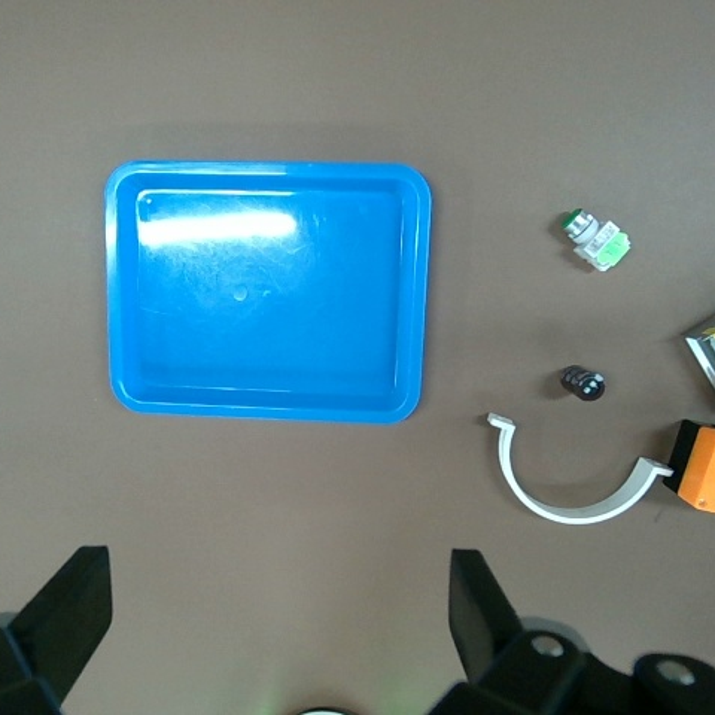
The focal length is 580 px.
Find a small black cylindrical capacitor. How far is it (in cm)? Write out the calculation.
Position in the image: (581, 380)
Opposite edges: (561, 374), (604, 392)
Size in the image = √((604 - 561)² + (392 - 374)²) = 47 px
Physical size ≈ 4.6 cm
Depth = focal length · physical size / size in the image = 580 · 4.6 / 47 = 56.8 cm
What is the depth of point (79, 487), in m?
0.680
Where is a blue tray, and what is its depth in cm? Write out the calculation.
Position in the image: (267, 283)
Opposite edges: (108, 289), (425, 294)
Size in the image = √((425 - 108)² + (294 - 289)²) = 317 px
Physical size ≈ 33.3 cm
Depth = focal length · physical size / size in the image = 580 · 33.3 / 317 = 60.9 cm
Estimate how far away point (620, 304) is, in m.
0.604
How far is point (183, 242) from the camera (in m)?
0.622
